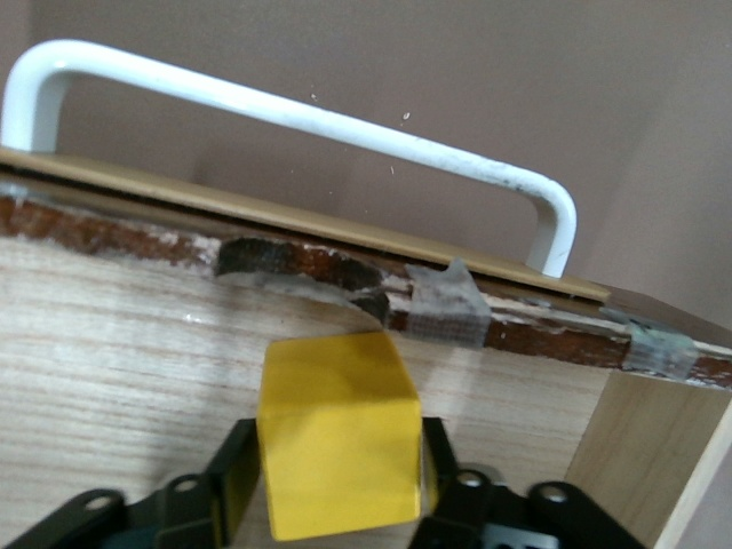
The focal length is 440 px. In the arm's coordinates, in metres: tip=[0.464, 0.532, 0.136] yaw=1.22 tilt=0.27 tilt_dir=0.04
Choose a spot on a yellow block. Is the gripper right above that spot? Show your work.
Yellow block: at (337, 439)
Going straight down, the gripper lands at: (339, 437)
Gap right in the picture ~ -0.001 m
Gap up in the picture ~ 0.023 m
Picture right, in the arm's axes = (cos(yaw), sin(yaw)) = (cos(1.22), sin(1.22)) = (0.344, 0.939)
Picture up, in the arm's axes = (-sin(yaw), cos(yaw)) = (-0.939, 0.344)
Move = gap right * picture right + gap up * picture up = -0.001 * (0.344, 0.939) + 0.023 * (-0.939, 0.344) = (-0.022, 0.007) m
Goal = tip + move = (0.464, 0.532) + (-0.022, 0.007) = (0.442, 0.539) m
Distance to move = sqrt((-0.022)**2 + 0.007**2) = 0.023 m
Lined up (within 0.02 m)? 0.023 >= 0.02, so no
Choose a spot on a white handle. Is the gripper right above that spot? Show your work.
White handle: at (299, 109)
Going straight down, the gripper lands at: (339, 437)
Gap right in the picture ~ -0.008 m
Gap up in the picture ~ 0.114 m
Picture right, in the arm's axes = (cos(yaw), sin(yaw)) = (cos(1.22), sin(1.22)) = (0.344, 0.939)
Picture up, in the arm's axes = (-sin(yaw), cos(yaw)) = (-0.939, 0.344)
Move = gap right * picture right + gap up * picture up = -0.008 * (0.344, 0.939) + 0.114 * (-0.939, 0.344) = (-0.110, 0.032) m
Goal = tip + move = (0.464, 0.532) + (-0.110, 0.032) = (0.354, 0.564) m
Distance to move = sqrt((-0.110)**2 + 0.032**2) = 0.115 m
Lined up (within 0.02 m)? 0.115 >= 0.02, so no
